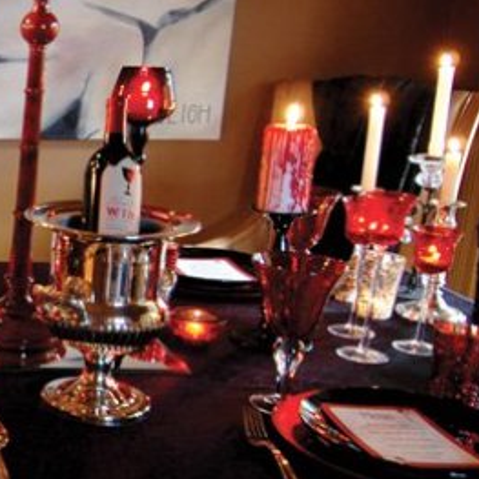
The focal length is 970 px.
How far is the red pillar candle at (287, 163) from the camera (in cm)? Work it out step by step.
Edges: (288, 112), (278, 216)
Real span ~ 13.5 cm
Span in the image = sqrt((288 - 278)**2 + (216 - 112)**2) = 104 px
Depth = focal length * real span / span in the image = 970 * 13.5 / 104 = 125.9 cm
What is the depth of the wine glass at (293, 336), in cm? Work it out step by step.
Edges: (320, 255), (254, 406)
Real span ~ 18.5 cm
Span in the image = sqrt((320 - 254)**2 + (406 - 255)**2) = 165 px
Depth = focal length * real span / span in the image = 970 * 18.5 / 165 = 108.8 cm
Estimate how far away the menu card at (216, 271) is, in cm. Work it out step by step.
Edges: (177, 271), (255, 278)
Real span ~ 13.5 cm
Span in the image = sqrt((255 - 177)**2 + (278 - 271)**2) = 78 px
Depth = focal length * real span / span in the image = 970 * 13.5 / 78 = 167.9 cm
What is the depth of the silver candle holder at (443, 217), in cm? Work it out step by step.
Edges: (455, 139), (454, 322)
Real span ~ 27.6 cm
Span in the image = sqrt((455 - 454)**2 + (322 - 139)**2) = 183 px
Depth = focal length * real span / span in the image = 970 * 27.6 / 183 = 146.3 cm
